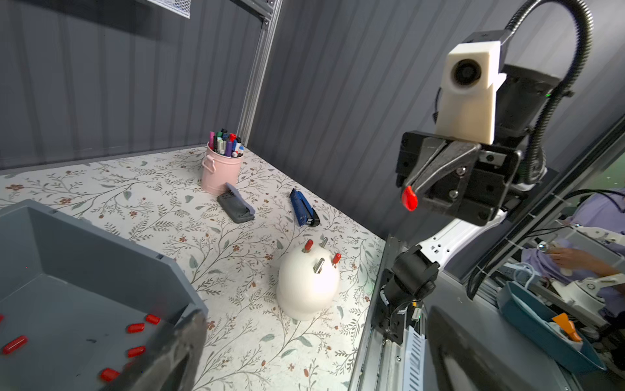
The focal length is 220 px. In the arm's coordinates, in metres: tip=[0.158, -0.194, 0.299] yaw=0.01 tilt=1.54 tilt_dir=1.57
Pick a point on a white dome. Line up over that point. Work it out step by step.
White dome: at (308, 287)
Going straight down, the gripper lands: below the picture
Error right in the picture ≈ 0.074 m
Error up in the picture ≈ 0.197 m
Picture right, in the arm's axes = (cos(yaw), sin(yaw)) = (cos(0.01), sin(0.01)) = (1.000, 0.010)
Picture up, in the arm's axes = (-sin(yaw), cos(yaw)) = (-0.010, 1.000)
Move = error right × picture right + error up × picture up = 0.074 × (1.000, 0.010) + 0.197 × (-0.010, 1.000) = (0.072, 0.198) m
New position = tip + move = (0.158, -0.194) + (0.072, 0.198) = (0.230, 0.004) m
Distance to move = √(0.072² + 0.198²) = 0.211 m
Lined up before moving (within 0.02 m)? 0.211 ≥ 0.02, so no
